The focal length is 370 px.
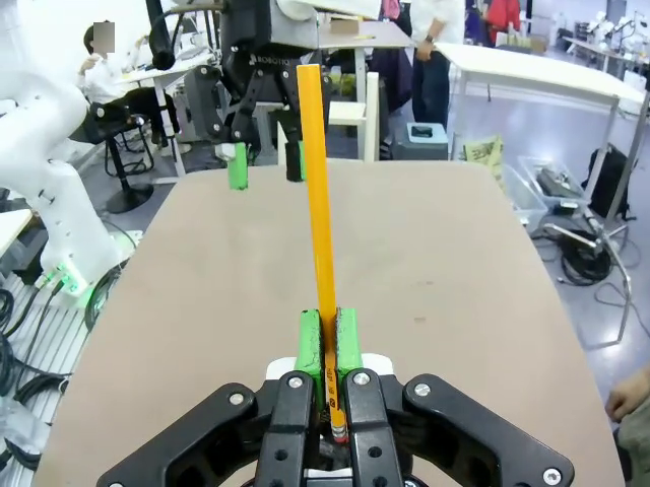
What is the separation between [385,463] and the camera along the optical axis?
0.070 metres

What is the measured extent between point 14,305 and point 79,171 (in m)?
2.527

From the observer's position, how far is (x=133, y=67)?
2091 mm

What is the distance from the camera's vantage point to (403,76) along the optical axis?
2.775 m

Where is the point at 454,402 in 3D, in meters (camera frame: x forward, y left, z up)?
(0.086, -0.033, -0.039)

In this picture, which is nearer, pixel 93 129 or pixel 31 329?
pixel 31 329

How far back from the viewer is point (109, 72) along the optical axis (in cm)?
194.4

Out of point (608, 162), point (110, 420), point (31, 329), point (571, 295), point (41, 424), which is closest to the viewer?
point (110, 420)

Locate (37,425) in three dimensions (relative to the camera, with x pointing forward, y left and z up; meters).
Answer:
(0.383, 0.434, -0.260)

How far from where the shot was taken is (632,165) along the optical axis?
1142 mm

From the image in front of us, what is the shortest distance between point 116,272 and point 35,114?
0.346m

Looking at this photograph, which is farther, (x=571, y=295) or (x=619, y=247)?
(x=619, y=247)

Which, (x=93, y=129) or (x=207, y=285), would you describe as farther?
(x=93, y=129)

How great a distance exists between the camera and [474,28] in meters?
3.990

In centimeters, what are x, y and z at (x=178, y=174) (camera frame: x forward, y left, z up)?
(234.4, 101.0, 53.8)

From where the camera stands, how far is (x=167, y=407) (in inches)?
12.71

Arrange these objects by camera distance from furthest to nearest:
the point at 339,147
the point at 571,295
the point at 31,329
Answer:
the point at 339,147 > the point at 571,295 > the point at 31,329

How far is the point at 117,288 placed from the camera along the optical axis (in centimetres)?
45.4

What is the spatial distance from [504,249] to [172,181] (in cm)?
231.3

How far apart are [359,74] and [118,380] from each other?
1.929m

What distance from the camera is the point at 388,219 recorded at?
529mm

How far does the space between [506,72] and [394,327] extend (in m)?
1.339

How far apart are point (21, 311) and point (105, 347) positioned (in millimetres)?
443
